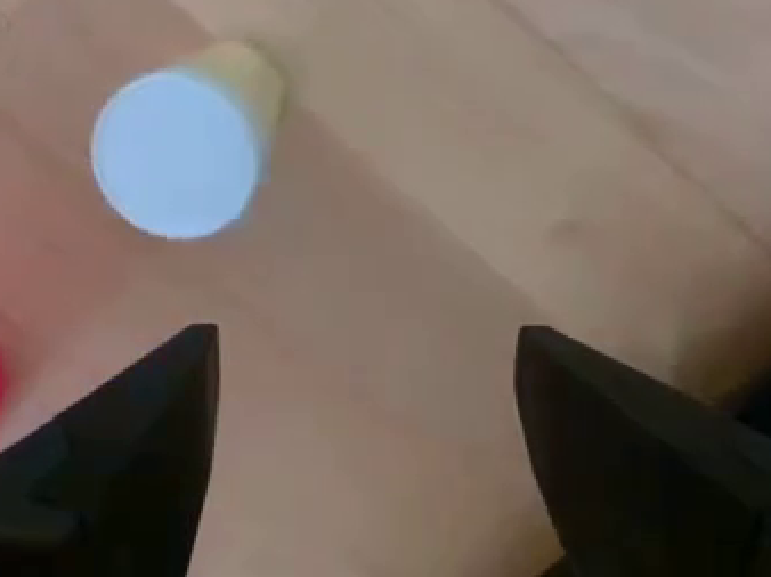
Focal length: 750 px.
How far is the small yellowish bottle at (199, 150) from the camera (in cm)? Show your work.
Actual span ≈ 2.2 cm
Edge pixels: (159, 69), (234, 220)
Span in the image = √((234 − 159)² + (220 − 69)²) = 169 px
Distance from the camera = focal length × actual span / span in the image = 750 × 2.2 / 169 = 9.8 cm
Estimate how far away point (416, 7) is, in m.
0.153
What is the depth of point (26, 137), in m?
0.169
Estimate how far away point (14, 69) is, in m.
0.164
